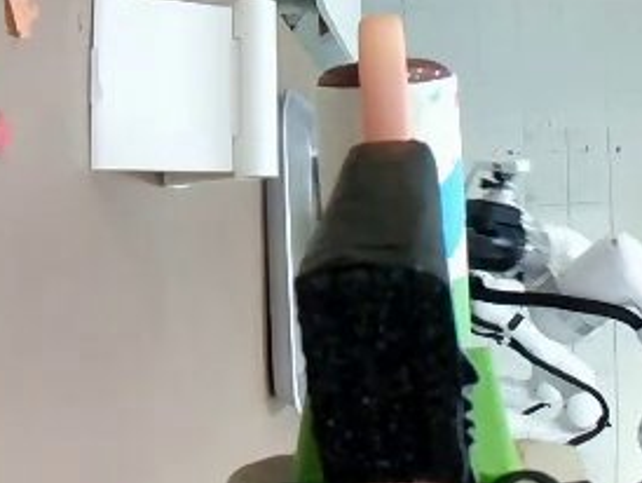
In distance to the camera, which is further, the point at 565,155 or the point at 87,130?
the point at 565,155

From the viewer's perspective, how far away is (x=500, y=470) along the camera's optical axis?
0.373 ft

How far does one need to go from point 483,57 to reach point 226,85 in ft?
12.69

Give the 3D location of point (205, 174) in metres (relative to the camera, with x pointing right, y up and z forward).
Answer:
(-0.073, 0.042, 0.527)

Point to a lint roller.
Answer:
[387, 52]

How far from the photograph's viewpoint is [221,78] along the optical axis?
496mm

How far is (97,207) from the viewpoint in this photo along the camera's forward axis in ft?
1.56

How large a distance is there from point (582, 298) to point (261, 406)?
1.510ft

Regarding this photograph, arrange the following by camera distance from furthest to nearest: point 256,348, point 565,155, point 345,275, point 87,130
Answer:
point 565,155 → point 256,348 → point 87,130 → point 345,275

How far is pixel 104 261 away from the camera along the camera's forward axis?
48.6 cm

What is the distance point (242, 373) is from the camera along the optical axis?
799 millimetres

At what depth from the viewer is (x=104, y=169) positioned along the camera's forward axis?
0.49 metres

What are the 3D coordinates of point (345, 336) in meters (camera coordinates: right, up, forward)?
(0.003, -0.011, 0.095)

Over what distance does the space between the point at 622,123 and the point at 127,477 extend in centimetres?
388.5

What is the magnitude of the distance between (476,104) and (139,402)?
3.84 metres

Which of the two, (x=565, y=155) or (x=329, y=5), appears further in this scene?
(x=565, y=155)

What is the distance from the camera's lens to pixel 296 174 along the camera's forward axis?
1062mm

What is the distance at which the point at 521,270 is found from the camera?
3.551 feet
